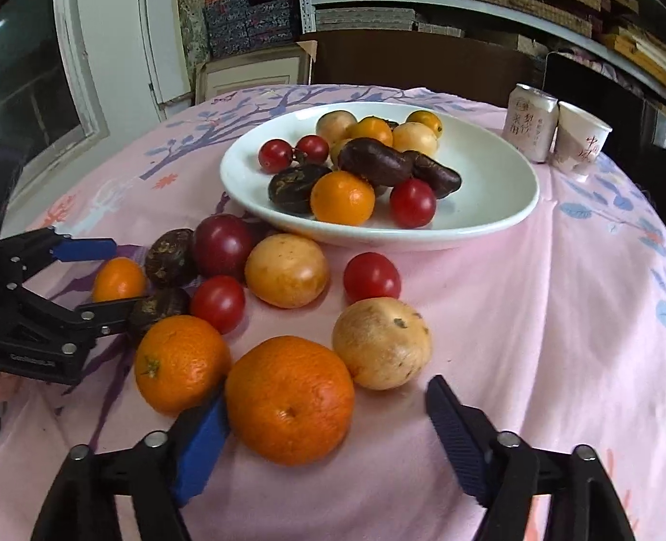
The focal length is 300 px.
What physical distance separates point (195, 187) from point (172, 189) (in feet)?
0.104

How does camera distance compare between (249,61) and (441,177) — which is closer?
(441,177)

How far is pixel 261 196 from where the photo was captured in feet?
0.682

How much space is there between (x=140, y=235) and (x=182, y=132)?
0.296 meters

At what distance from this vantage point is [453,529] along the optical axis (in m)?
0.072

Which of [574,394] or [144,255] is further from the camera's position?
[144,255]

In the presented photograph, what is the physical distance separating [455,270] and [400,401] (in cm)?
8.9

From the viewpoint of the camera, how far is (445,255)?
175 millimetres

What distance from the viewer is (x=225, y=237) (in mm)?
152

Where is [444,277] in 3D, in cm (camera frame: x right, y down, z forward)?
(6.5, 0.3, 16.4)

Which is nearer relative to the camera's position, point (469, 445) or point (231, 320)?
point (469, 445)

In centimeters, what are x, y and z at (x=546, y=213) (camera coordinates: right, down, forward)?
(18.3, -5.4, 20.5)

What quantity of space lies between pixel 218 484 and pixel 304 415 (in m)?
0.059

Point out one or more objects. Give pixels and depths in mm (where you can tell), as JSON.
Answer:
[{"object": "drink can", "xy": [530, 120], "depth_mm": 251}, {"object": "orange", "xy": [119, 280], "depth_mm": 139}, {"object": "paper cup", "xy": [579, 135]}, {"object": "white oval plate", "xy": [500, 205]}]

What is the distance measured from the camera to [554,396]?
0.102 metres

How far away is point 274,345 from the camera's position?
0.098 metres

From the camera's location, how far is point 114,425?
108 millimetres

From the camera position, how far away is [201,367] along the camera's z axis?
100 mm
